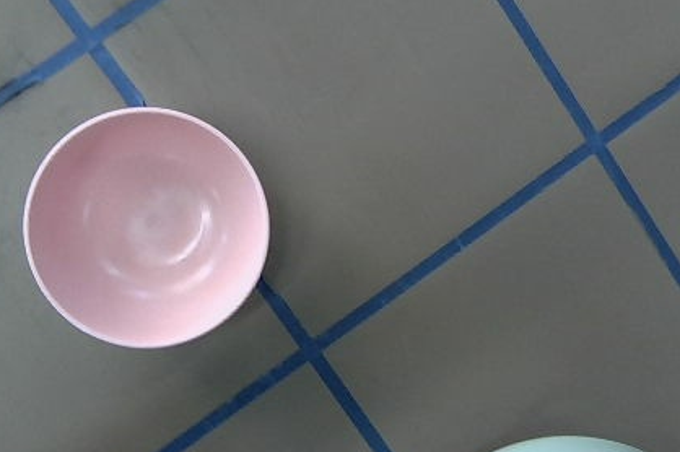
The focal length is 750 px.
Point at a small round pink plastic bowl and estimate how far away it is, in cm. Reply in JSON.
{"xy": [145, 208], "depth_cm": 47.0}
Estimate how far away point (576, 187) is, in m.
0.510
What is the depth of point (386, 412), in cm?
49.8
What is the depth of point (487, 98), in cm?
50.1
